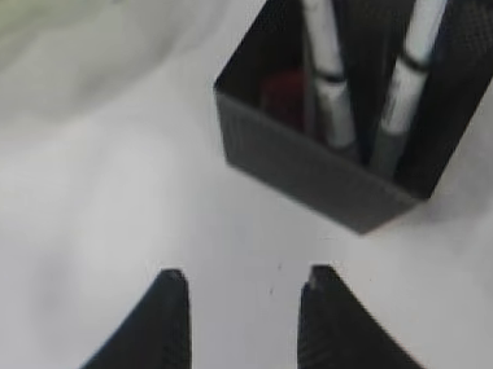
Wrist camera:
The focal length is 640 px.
In the approach direction, what's the distance between the fingertips and the pen holder @ (369, 119)? Roughly is fine. Tell me briefly.
=> 0.15 metres from the fingertips.
